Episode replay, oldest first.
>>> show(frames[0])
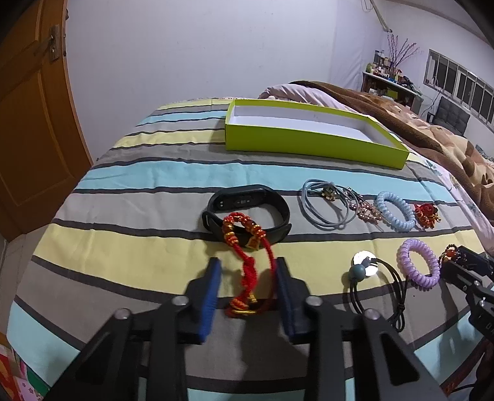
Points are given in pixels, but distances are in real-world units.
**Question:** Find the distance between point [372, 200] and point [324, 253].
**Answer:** 9.9 centimetres

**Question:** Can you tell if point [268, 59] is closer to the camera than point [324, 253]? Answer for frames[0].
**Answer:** no

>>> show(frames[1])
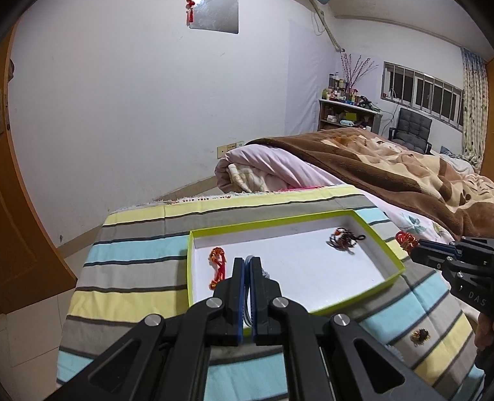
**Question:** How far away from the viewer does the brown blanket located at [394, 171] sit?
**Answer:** 62.7 centimetres

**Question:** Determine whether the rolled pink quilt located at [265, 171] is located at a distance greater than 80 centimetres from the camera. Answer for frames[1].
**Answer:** no

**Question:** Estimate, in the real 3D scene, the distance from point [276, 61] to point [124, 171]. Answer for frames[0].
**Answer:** 149.1 centimetres

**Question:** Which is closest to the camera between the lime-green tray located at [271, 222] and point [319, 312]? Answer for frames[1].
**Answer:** point [319, 312]

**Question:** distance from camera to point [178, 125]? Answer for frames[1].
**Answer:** 111.2 centimetres

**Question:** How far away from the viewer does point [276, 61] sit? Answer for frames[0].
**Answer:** 122.6 centimetres

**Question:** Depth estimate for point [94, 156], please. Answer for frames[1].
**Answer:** 81.8 centimetres

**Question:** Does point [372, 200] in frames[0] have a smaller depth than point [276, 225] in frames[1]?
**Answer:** yes

